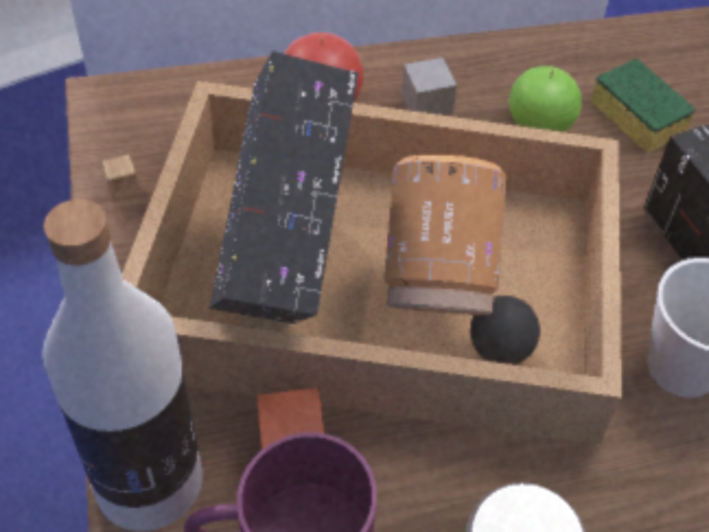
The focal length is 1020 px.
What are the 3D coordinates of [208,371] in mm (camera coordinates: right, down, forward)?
(-110, 79, 793)

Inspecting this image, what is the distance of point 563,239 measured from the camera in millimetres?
908

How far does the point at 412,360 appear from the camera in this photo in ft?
2.45

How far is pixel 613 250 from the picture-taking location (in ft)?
2.66

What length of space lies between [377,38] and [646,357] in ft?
2.55

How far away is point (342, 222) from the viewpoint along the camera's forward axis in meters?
0.91

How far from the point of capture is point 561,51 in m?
1.06

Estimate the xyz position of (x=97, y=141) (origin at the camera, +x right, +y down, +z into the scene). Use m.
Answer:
(-0.240, -0.118, 0.968)

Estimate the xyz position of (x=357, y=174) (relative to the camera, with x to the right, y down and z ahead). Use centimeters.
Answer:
(0.3, -8.6, 94.8)

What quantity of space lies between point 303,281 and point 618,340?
0.793ft

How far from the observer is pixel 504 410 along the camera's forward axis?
77.2 cm

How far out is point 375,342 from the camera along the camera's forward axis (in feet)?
2.76

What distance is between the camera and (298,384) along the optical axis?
788mm

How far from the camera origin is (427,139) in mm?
904
